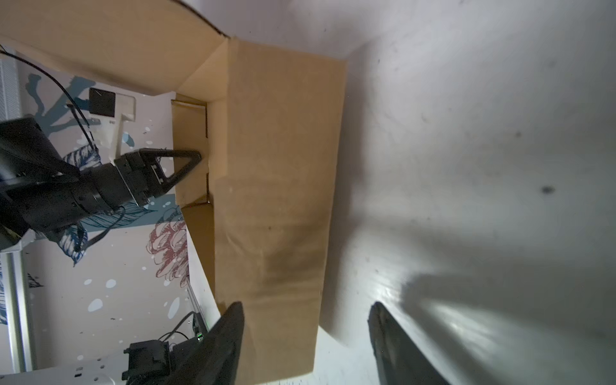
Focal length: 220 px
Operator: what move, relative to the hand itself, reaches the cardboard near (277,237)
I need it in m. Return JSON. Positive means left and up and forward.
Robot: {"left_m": 0.01, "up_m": 0.02, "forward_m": 0.02}
